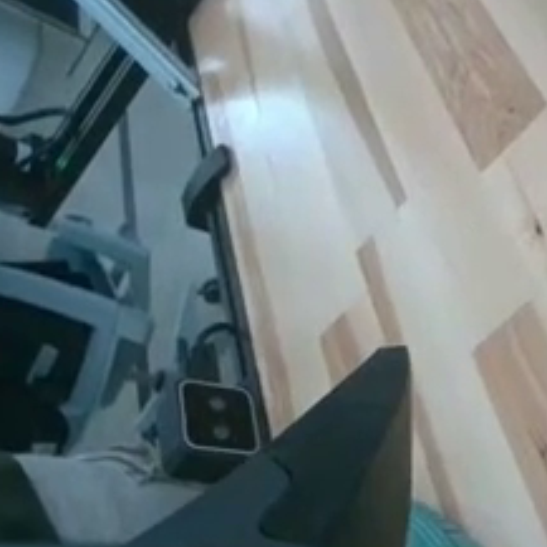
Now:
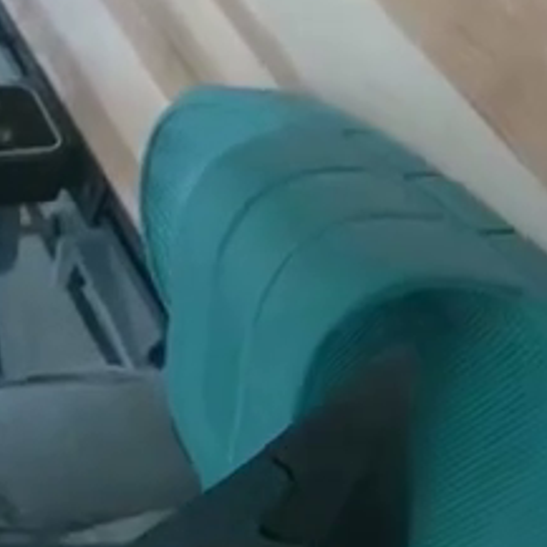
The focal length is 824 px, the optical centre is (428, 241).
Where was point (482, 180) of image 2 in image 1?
out of view
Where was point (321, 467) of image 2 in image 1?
on the gripper
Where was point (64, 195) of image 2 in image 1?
hidden
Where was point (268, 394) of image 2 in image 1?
out of view
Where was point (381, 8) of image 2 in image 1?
[529, 493]
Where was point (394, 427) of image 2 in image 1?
on the gripper
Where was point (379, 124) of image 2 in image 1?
out of view
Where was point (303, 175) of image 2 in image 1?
out of view
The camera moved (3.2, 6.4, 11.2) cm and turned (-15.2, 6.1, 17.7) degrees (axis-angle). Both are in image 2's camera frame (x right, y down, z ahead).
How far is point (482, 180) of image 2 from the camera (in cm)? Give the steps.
In image 1: out of view, so can't triangulate
Estimated depth: about 20.5 cm
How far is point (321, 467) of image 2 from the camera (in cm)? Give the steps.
In image 1: it moves with the camera, so can't triangulate
Estimated depth: about 7.1 cm
